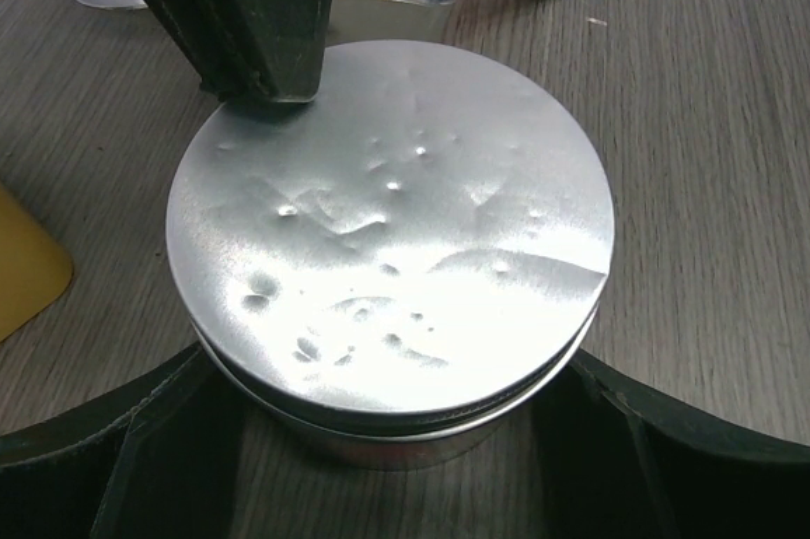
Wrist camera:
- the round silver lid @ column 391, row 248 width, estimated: 7.8 cm.
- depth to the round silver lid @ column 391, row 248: 9.4 cm.
